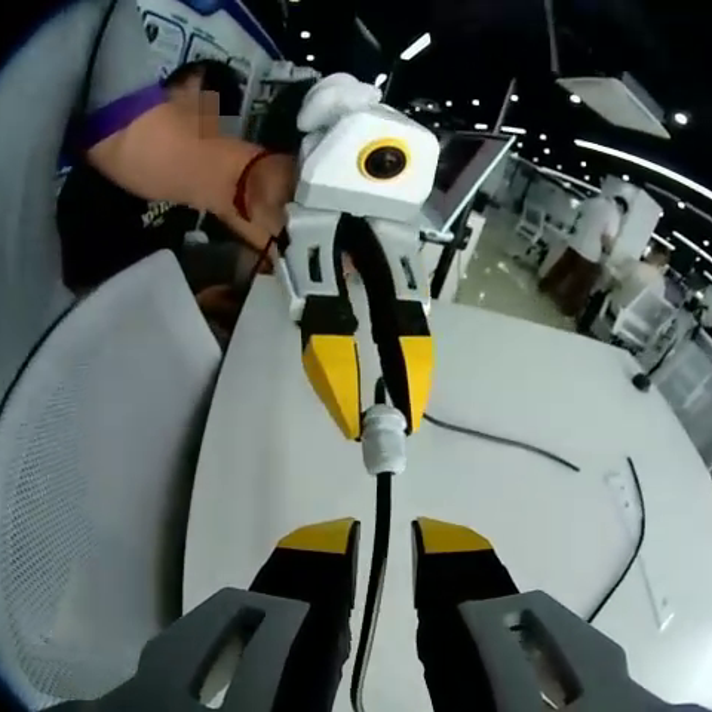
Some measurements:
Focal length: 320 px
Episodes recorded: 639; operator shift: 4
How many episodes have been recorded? 639 episodes
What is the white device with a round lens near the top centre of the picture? It is a hand-held gripper with a camera on it and yellow-tipped jaws.
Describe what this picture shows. Above a white table in a large indoor workspace, a gripper with yellow-tipped jaws holds a white fitting with a black cable through it, while people are visible in the background.
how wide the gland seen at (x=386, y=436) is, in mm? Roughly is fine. Roughly 19 mm
